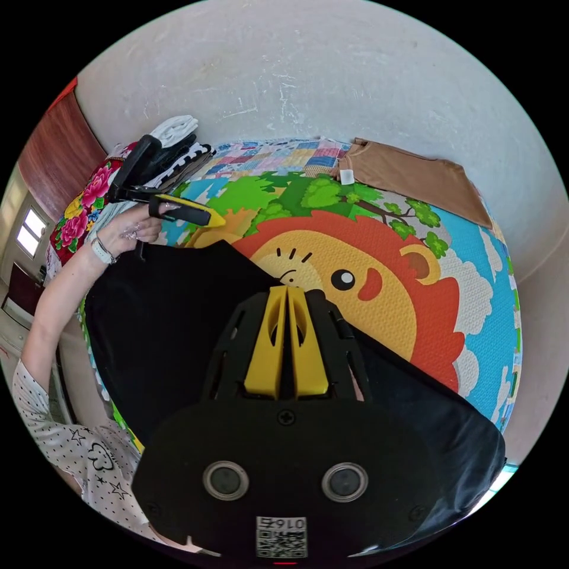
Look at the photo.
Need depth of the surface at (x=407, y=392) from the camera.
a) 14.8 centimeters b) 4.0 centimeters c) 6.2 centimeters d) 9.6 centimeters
a
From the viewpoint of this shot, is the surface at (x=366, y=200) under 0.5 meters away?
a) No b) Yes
b
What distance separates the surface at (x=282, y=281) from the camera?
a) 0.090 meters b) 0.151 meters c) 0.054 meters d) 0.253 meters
d
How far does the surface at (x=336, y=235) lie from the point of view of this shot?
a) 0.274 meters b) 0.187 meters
a
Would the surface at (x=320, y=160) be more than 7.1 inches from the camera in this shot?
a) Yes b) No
a
